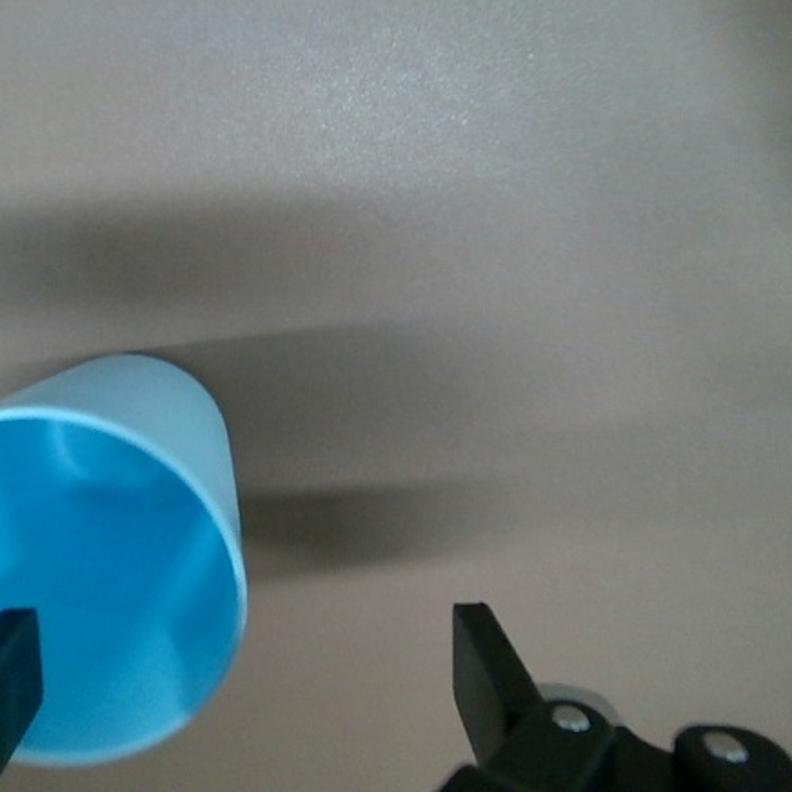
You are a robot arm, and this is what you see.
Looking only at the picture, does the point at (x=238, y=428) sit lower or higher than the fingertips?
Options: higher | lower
higher

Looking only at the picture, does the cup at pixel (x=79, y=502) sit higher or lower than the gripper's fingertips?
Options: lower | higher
higher

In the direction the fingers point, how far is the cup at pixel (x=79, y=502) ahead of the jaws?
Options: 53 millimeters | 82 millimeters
53 millimeters

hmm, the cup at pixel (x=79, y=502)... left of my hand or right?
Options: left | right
left

